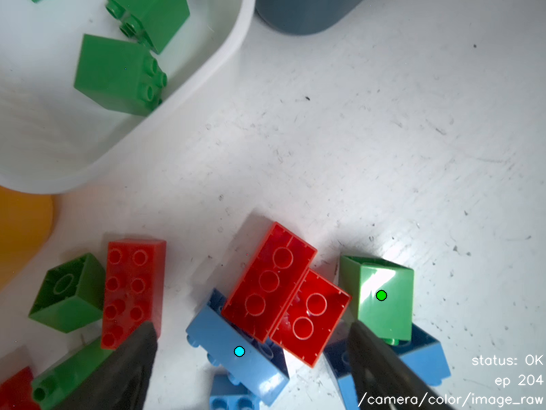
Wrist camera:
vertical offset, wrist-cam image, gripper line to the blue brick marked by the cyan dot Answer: 45 mm down
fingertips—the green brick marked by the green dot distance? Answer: 88 mm
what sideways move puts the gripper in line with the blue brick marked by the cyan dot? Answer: 5 mm left
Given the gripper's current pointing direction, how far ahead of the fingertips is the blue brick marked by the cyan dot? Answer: 21 mm
